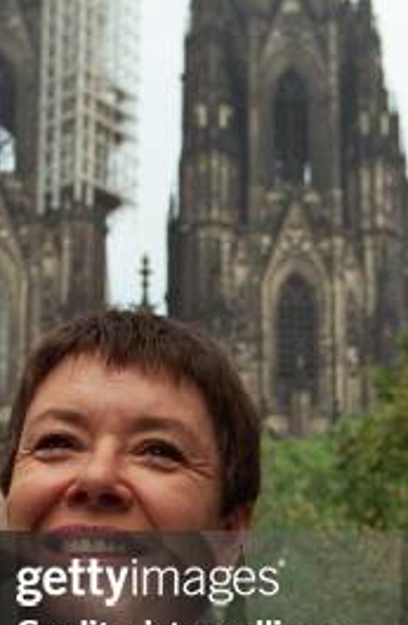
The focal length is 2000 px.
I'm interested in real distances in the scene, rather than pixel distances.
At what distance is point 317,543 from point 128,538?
21cm

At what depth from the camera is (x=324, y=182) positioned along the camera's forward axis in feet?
245

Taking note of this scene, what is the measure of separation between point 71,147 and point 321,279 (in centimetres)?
1233

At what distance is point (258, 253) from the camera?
7288 centimetres

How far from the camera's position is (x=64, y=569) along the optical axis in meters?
2.10

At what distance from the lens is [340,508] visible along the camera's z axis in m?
32.8

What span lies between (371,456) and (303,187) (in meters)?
52.2

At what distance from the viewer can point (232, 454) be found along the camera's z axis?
7.56 ft

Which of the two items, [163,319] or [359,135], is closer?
[163,319]

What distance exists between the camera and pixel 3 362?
72335 millimetres

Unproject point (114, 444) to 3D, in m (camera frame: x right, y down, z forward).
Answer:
(-0.10, 0.15, 2.21)

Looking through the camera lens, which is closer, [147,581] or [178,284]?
[147,581]

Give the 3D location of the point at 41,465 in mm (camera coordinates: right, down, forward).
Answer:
(-181, 170, 2209)

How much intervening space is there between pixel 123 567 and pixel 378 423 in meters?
20.5

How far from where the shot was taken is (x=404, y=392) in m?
21.3

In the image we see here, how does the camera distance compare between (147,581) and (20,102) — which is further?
(20,102)

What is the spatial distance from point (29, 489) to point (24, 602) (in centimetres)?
12

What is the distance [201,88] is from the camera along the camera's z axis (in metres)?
75.2

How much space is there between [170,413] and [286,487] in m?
40.3

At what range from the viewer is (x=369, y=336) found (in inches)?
2834

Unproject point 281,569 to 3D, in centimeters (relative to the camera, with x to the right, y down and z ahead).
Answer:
(8, 28, 216)
